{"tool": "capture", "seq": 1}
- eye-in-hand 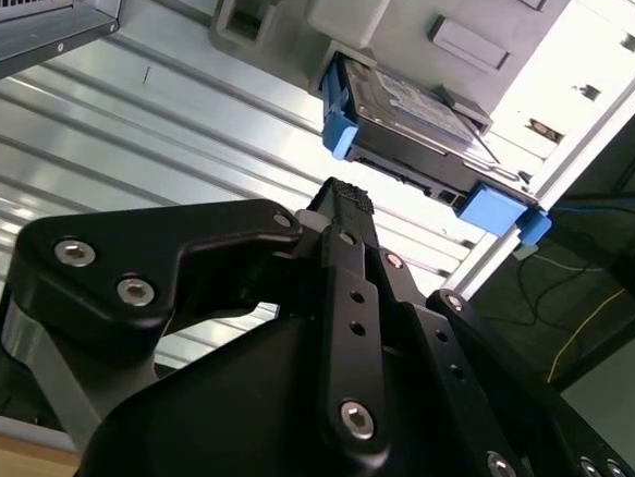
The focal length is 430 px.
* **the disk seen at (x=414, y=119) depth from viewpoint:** 0.22 meters.
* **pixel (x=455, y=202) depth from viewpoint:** 0.21 meters.
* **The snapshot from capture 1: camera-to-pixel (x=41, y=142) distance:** 0.35 meters.
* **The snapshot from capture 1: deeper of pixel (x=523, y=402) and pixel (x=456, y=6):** Pixel (x=456, y=6).
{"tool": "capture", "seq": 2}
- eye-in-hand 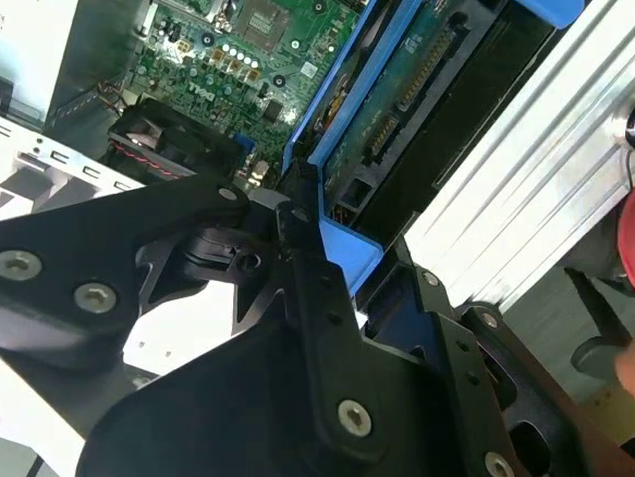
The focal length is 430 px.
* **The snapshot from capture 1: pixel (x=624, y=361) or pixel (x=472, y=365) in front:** Pixel (x=472, y=365).
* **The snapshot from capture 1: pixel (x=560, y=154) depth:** 0.36 meters.
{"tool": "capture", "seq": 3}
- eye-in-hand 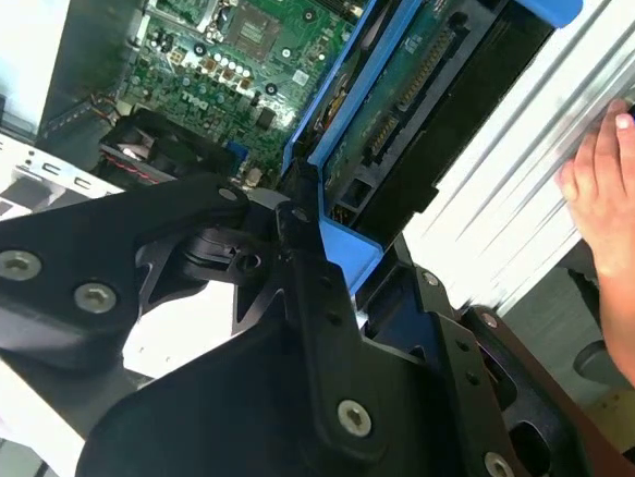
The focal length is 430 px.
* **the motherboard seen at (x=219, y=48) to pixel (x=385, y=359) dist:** 0.38 meters.
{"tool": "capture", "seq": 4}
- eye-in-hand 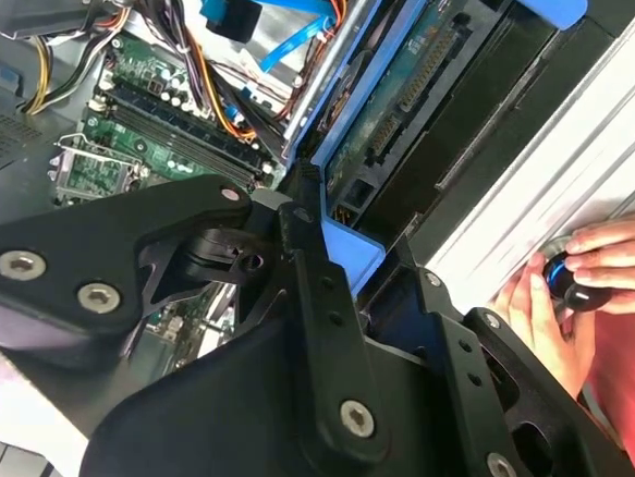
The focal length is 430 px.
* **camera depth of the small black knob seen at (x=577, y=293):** 0.42 meters.
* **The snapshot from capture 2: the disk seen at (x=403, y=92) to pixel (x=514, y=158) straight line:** 0.42 meters.
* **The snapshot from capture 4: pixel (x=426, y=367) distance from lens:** 0.09 meters.
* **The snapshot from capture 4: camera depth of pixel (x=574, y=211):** 0.43 meters.
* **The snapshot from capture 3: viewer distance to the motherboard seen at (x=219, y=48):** 0.40 meters.
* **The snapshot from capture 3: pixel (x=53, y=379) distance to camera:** 0.06 meters.
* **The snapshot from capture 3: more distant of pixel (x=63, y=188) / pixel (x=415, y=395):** Pixel (x=63, y=188).
